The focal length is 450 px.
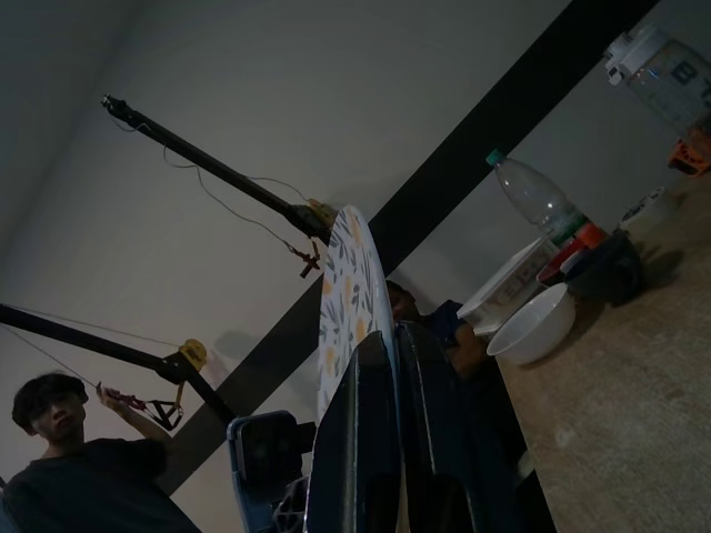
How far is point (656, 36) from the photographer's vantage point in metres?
0.565

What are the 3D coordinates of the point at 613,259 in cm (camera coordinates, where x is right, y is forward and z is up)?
(30.9, 54.3, 0.2)

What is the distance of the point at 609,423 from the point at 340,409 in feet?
1.245

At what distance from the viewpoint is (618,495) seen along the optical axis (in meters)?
0.300

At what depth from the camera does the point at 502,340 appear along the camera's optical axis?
28.93 inches

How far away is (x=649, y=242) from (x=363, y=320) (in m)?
0.700

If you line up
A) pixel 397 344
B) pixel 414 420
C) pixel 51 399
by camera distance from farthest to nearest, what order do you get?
pixel 51 399 > pixel 397 344 > pixel 414 420

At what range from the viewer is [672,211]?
71.6cm

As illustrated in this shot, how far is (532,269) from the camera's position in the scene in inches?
31.57

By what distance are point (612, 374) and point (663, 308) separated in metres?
0.100

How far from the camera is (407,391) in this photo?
0.280 feet

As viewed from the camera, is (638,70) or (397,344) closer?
(397,344)

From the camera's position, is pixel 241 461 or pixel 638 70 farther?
pixel 638 70

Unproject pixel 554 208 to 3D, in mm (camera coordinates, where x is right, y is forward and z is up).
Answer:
(359, 823, 97)

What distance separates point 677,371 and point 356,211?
1.132ft

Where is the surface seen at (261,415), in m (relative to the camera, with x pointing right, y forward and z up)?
(-0.073, 0.338, -0.117)

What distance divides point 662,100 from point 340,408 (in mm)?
675

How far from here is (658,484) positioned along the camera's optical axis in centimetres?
28.0

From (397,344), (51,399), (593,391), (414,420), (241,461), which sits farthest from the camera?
(51,399)

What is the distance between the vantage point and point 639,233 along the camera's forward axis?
737 mm

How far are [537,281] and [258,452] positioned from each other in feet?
2.080

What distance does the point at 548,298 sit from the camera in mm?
694

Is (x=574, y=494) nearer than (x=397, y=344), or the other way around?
(x=397, y=344)
